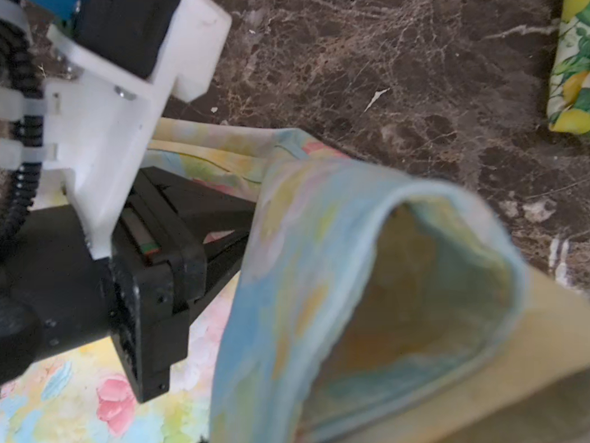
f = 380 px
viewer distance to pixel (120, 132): 12.1cm.
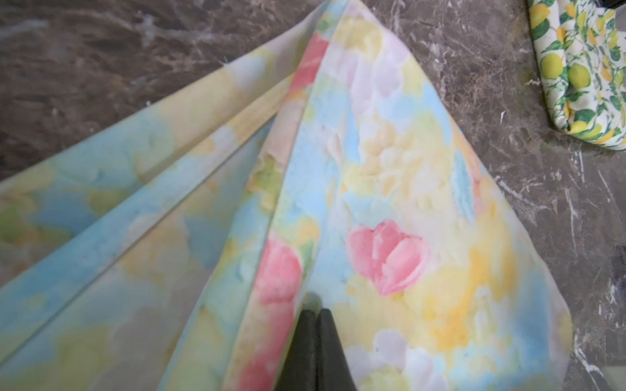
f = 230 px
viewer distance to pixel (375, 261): 10.7cm.
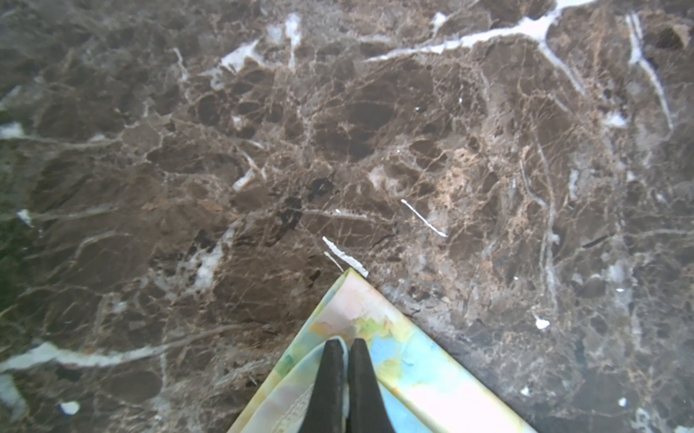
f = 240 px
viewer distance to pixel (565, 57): 13.8cm.
